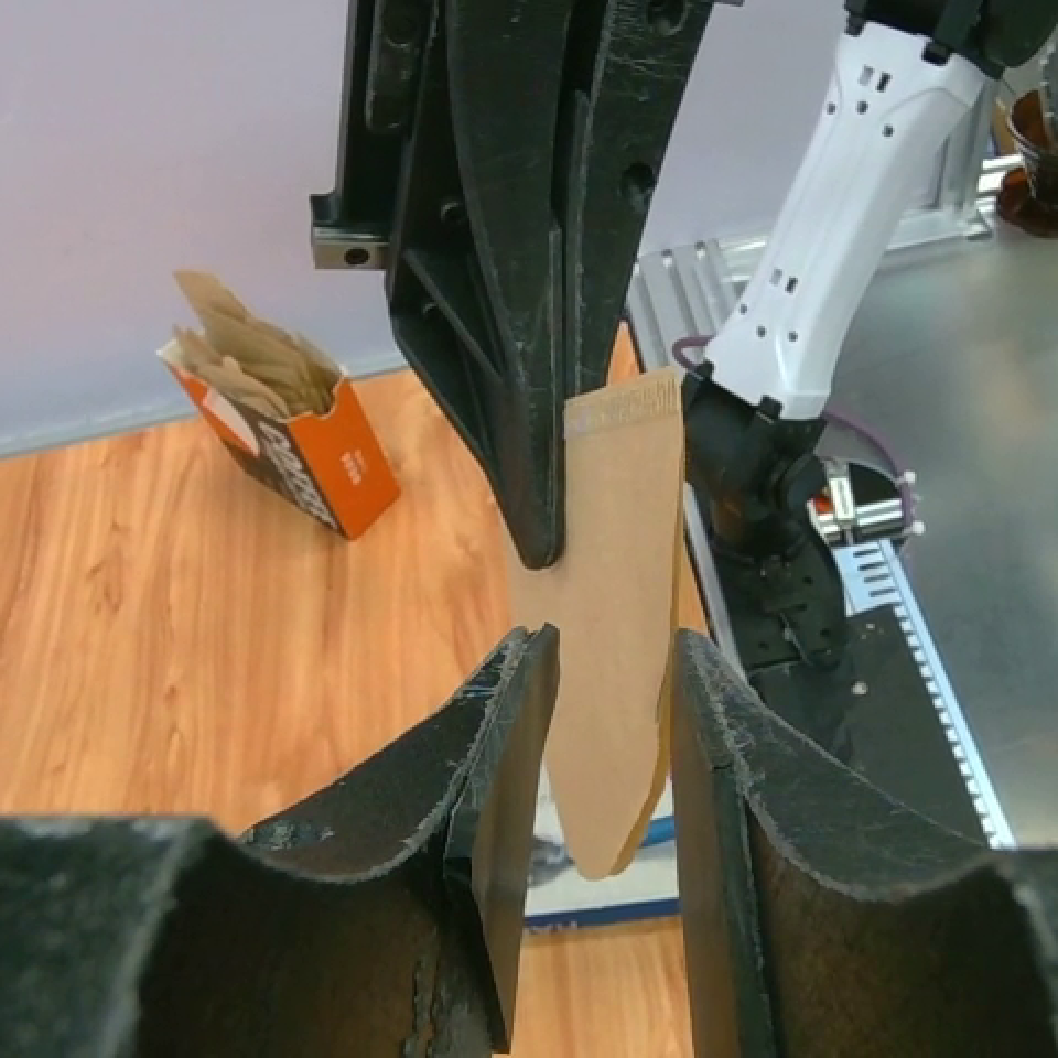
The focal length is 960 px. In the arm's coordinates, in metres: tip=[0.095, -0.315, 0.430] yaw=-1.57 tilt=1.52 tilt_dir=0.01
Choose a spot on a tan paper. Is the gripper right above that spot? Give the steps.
Tan paper: at (605, 596)
Going straight down, the gripper lands at: (639, 751)
Offset right in the image ≈ -0.004 m
Offset up in the image ≈ 0.027 m
Image right, in the arm's axes = (cos(yaw), sin(yaw)) = (cos(-1.57), sin(-1.57)) = (0.001, -1.000)
Image up, in the arm's axes = (-sin(yaw), cos(yaw)) = (1.000, 0.001)
Move = offset right × image right + offset up × image up = -0.004 × (0.001, -1.000) + 0.027 × (1.000, 0.001) = (0.027, 0.004) m
Goal = tip + move = (0.095, -0.315) + (0.027, 0.004) = (0.122, -0.311) m
Distance to move = √(0.027² + 0.004²) = 0.027 m
Lined up (within 0.02 m)? 0.027 ≥ 0.02, so no
